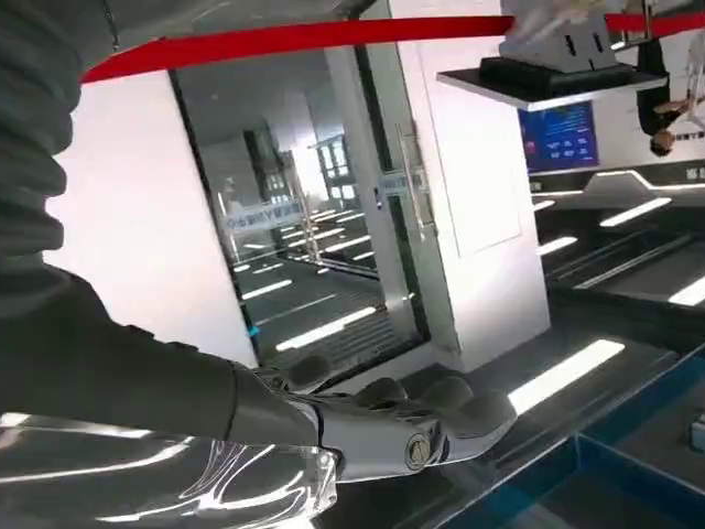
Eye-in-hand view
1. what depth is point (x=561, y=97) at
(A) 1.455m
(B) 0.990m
B
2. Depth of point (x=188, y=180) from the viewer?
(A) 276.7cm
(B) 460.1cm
A
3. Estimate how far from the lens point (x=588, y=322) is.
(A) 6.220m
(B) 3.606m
B
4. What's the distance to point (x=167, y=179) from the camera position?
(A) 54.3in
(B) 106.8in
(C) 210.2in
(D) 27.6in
B
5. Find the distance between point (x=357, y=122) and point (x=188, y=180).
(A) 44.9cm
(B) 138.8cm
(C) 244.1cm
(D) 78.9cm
B
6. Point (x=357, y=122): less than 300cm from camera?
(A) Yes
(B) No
B
